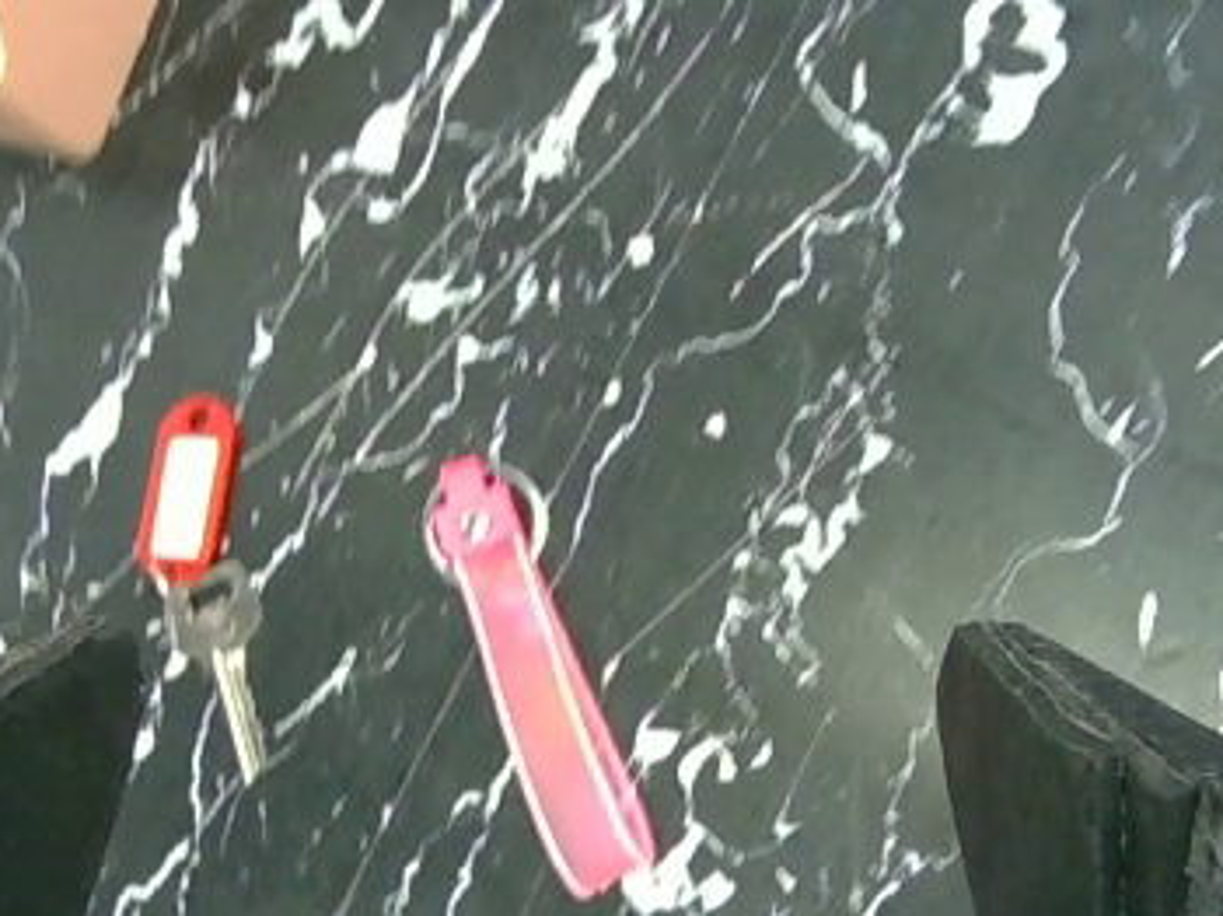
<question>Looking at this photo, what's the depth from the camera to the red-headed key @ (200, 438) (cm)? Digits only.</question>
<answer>35</answer>
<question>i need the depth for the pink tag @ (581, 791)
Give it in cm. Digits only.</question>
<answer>30</answer>
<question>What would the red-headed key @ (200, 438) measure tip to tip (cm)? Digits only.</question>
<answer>5</answer>
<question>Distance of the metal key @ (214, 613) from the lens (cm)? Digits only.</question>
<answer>34</answer>
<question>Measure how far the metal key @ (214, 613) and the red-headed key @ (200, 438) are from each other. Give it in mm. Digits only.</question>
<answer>46</answer>
